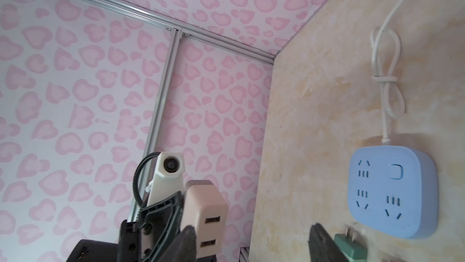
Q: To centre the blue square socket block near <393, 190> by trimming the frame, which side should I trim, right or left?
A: Left.
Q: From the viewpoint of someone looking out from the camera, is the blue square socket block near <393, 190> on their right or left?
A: Right.
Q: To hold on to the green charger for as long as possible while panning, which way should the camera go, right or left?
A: Right.
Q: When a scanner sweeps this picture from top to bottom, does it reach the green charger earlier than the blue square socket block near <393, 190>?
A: No.
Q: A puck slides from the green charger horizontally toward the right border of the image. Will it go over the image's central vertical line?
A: No.
